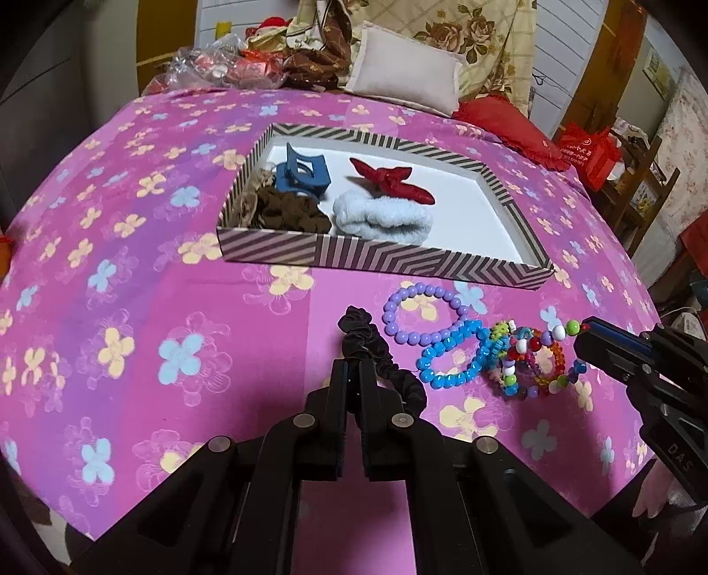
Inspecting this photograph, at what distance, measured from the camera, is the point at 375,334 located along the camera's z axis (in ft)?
0.465

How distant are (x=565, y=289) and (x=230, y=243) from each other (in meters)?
0.390

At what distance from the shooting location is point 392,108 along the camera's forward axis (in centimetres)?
53.3

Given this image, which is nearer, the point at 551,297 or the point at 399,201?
the point at 399,201

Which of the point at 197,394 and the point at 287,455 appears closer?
the point at 287,455

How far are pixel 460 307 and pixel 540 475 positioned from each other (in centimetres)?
16.8

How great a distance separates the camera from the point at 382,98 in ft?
2.369

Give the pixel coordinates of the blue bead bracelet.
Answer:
(451,356)

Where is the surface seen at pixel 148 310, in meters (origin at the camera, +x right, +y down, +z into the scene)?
(-0.163, 0.011, 0.170)

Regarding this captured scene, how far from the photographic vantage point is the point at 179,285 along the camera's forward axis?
0.189 meters

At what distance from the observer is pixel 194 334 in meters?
0.170

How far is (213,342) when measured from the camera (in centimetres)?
17.1

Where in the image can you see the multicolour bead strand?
(531, 358)

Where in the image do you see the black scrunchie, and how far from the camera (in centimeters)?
[380,349], 13.7 centimeters

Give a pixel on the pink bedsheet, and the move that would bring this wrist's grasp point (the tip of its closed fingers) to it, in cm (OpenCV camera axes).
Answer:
(132,309), offset (-18.0, -2.5, 3.6)

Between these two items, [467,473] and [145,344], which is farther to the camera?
[145,344]

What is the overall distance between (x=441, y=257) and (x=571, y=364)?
0.192 metres

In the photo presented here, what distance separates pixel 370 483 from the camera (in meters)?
0.138

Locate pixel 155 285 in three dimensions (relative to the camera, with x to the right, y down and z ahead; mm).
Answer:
(-167, -10, 184)

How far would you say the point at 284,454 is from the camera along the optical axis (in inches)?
2.53

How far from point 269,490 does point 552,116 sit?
5.362 feet
